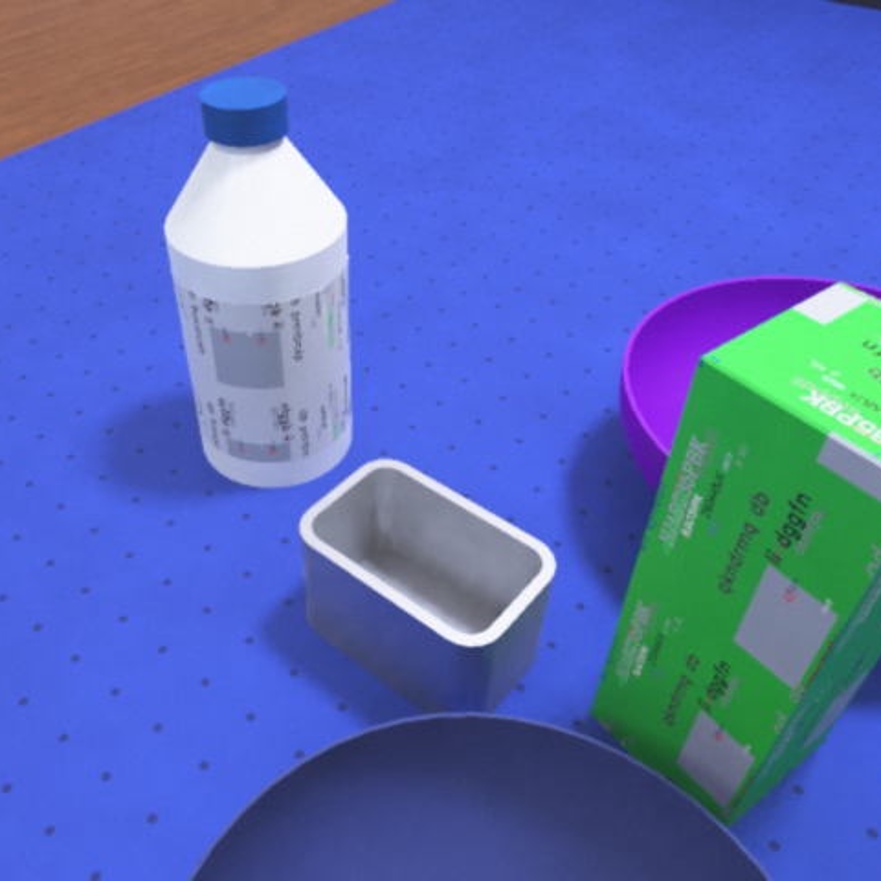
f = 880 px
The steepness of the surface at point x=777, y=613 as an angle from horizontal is 90 degrees.
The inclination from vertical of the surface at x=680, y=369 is 38 degrees.
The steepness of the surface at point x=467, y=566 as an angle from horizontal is 90 degrees.
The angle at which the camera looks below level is 42 degrees.
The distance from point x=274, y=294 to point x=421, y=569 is 12.0 cm.
